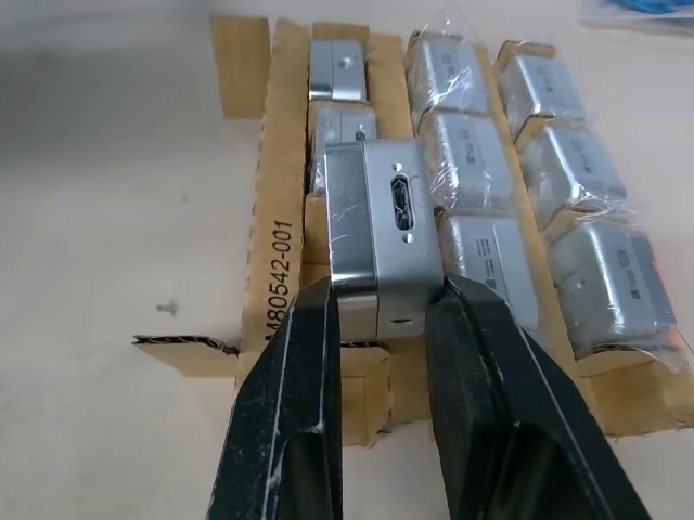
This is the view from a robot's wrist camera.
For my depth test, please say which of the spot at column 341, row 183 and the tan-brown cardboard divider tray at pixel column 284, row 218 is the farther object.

tan-brown cardboard divider tray at pixel column 284, row 218

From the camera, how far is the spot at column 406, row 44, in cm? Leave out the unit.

25.1

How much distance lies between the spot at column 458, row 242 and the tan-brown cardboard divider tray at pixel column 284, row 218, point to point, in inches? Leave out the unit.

2.3

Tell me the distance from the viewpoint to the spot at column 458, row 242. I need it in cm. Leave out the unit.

13.7

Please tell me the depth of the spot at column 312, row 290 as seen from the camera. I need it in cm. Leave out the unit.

8.9

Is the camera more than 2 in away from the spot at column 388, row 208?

yes

